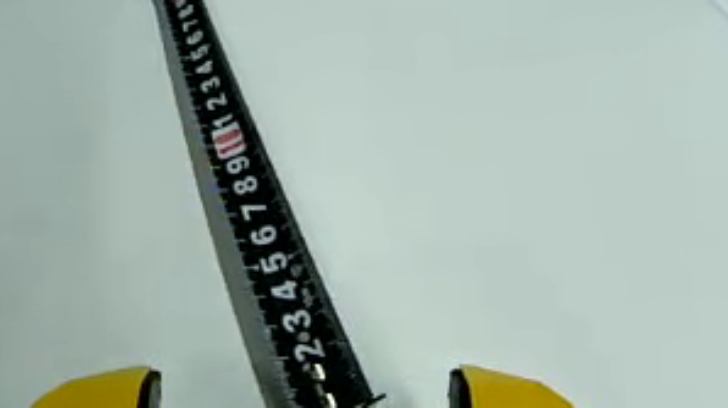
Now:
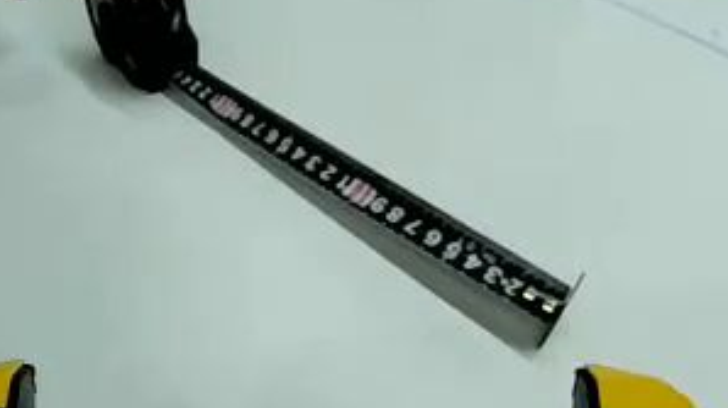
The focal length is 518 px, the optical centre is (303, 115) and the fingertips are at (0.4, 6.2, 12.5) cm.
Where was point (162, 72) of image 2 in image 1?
out of view
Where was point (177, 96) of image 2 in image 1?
out of view
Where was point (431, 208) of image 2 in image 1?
[281, 198]
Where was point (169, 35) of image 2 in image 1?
out of view
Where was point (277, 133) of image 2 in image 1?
[200, 36]
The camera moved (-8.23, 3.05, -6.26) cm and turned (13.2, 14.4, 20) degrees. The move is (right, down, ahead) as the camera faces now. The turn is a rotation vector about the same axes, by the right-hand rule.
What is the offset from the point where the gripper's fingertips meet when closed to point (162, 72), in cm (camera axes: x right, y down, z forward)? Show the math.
Match in image 1: out of view, so can't triangulate
Estimated depth ≈ 30.7 cm
Right of the camera ≈ -8.6 cm
Down from the camera ≈ -2.7 cm
Offset = (right, down, depth) − fingertips = (-8.6, -2.7, 30.7) − (0.4, 6.2, 12.5) = (-9.0, -8.9, 18.2) cm
Between the fingers? no
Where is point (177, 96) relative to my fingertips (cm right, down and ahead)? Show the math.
Match in image 1: out of view, so can't triangulate
Estimated depth ≈ 30.8 cm
Right of the camera ≈ -7.7 cm
Down from the camera ≈ -1.2 cm
Offset = (right, down, depth) − fingertips = (-7.7, -1.2, 30.8) − (0.4, 6.2, 12.5) = (-8.1, -7.4, 18.3) cm
Between the fingers? no
